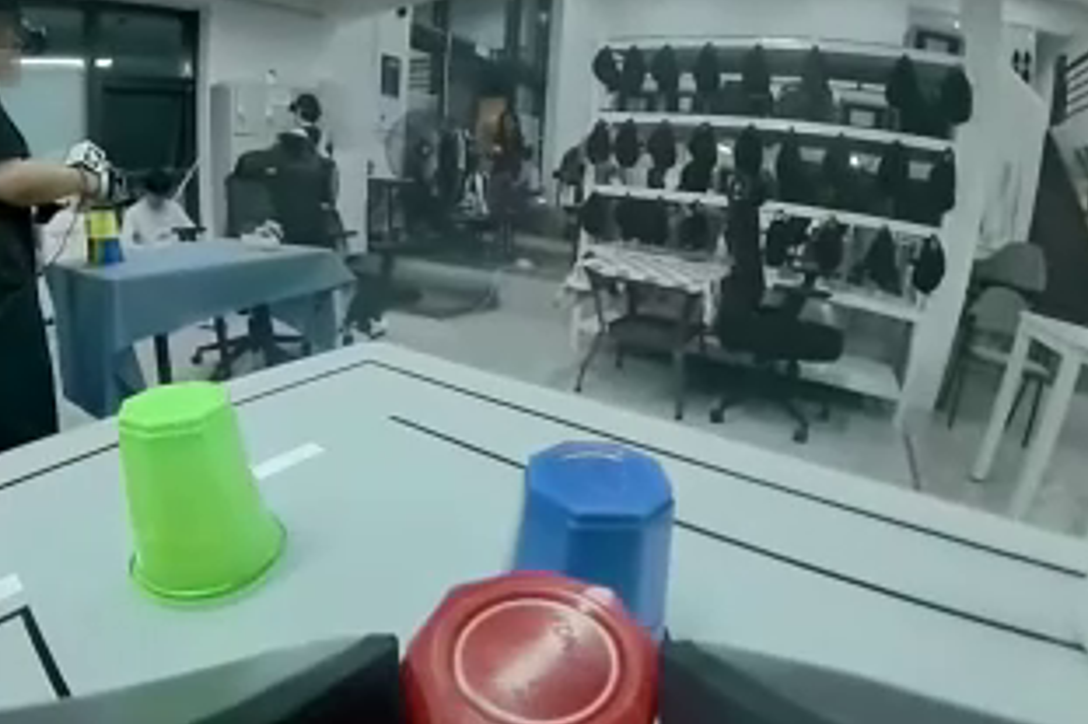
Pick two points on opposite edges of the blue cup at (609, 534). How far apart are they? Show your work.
True span ≈ 4.5 cm
Opposite edges: (521, 521), (669, 543)
Apparent span = √((669 − 521)² + (543 − 521)²) = 150 px
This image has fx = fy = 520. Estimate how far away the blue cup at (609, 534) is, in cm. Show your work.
Distance = focal length × true span / apparent span = 520 × 4.5 / 150 = 15.6 cm
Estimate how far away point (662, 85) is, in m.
2.664
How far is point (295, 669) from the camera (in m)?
0.077
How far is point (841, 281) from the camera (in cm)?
247.0
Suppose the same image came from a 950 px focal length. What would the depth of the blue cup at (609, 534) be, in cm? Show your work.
Distance = focal length × true span / apparent span = 950 × 4.5 / 150 = 28.5 cm
